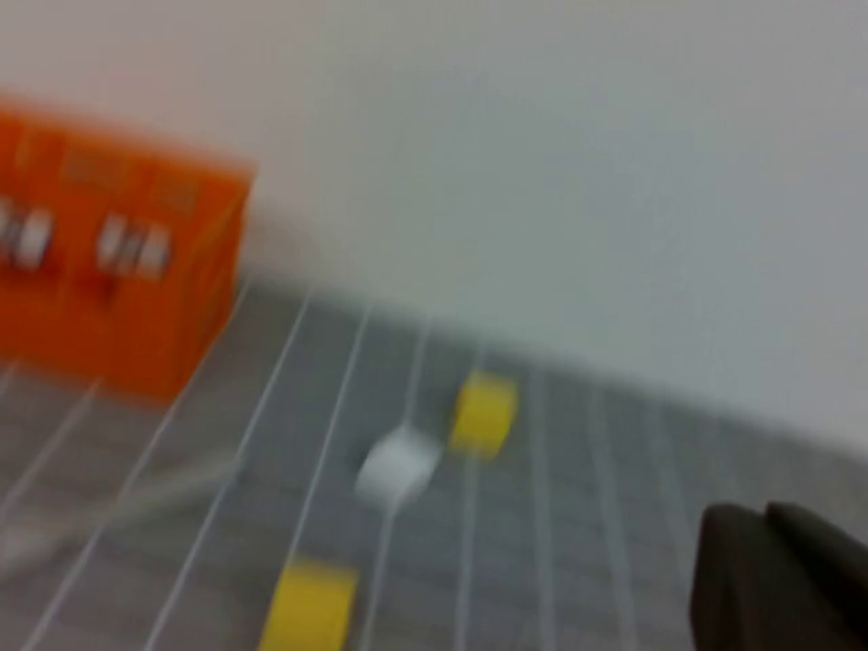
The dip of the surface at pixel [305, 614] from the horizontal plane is 3°.
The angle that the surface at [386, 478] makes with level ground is 86°.
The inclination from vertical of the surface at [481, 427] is 0°.
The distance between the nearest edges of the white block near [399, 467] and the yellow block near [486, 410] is 1.5 cm.
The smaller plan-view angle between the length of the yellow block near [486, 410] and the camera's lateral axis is 78°.
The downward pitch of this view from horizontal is 31°.
